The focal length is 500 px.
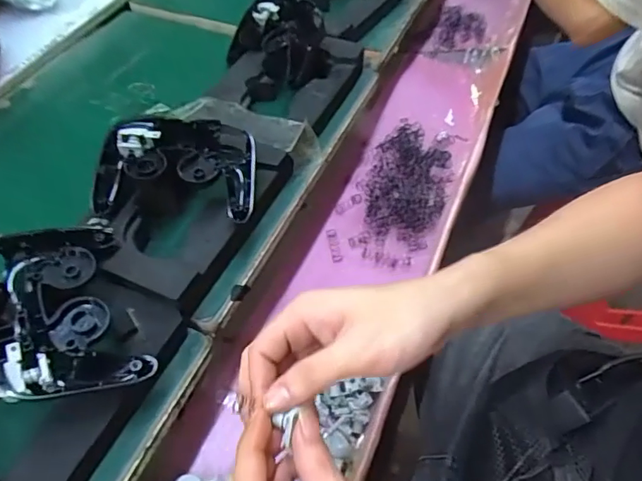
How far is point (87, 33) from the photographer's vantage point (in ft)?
2.249

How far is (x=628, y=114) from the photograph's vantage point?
29.97 inches

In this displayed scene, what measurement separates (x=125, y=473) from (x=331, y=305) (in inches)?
7.67

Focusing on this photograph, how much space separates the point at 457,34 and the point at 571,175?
31.1cm

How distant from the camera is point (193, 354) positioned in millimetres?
401

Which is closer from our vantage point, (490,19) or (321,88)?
(321,88)

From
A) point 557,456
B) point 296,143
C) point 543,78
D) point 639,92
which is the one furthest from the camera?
point 543,78

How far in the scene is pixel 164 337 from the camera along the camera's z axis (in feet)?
1.239

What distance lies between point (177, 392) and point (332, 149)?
12.03 inches

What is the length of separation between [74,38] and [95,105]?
0.154 m

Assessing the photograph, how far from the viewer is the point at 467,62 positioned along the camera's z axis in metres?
0.791

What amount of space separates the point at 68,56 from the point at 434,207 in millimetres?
516

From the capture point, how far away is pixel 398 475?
100.9 cm

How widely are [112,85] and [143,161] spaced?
9.81 inches

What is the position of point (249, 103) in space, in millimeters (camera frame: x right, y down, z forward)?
(-80, -153, 553)

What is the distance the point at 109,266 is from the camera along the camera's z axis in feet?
1.332

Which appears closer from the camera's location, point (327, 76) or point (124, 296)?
point (124, 296)

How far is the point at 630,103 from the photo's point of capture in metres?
0.760

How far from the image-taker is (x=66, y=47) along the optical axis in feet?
2.187

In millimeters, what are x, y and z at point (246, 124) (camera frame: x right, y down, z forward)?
(-79, -123, 522)

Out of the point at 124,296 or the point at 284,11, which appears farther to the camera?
the point at 284,11

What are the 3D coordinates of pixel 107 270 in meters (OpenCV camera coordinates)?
(-0.174, 0.025, 0.405)

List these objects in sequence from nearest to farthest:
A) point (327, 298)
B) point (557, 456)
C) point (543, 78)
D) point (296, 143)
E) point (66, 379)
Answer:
point (327, 298)
point (66, 379)
point (557, 456)
point (296, 143)
point (543, 78)
